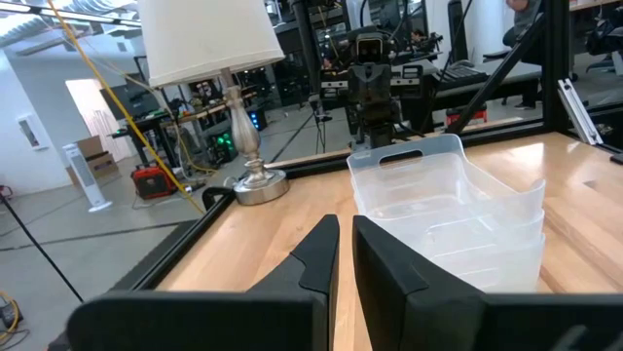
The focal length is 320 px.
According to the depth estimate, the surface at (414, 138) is 759 mm from the camera.
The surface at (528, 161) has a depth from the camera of 566 mm.
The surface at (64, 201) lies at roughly 4833 mm from the camera.
